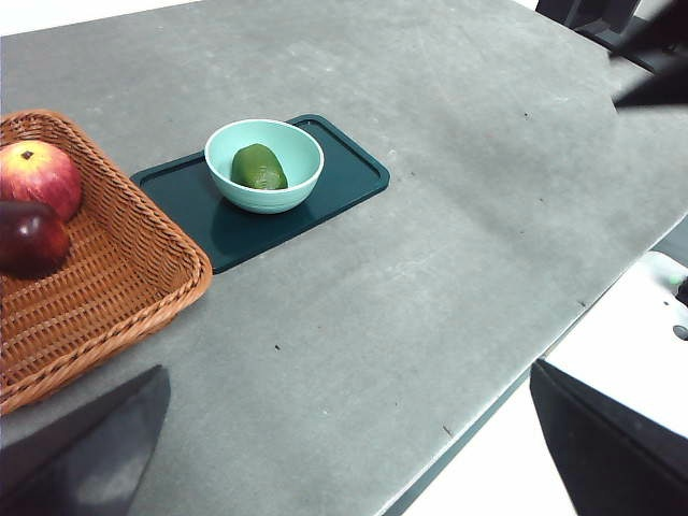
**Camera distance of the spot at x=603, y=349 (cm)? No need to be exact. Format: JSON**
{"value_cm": 48}

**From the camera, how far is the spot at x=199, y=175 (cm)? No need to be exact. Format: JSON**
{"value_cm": 56}

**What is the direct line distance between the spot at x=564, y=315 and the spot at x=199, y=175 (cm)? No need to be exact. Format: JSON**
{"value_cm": 42}

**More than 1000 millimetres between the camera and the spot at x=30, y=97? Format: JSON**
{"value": false}

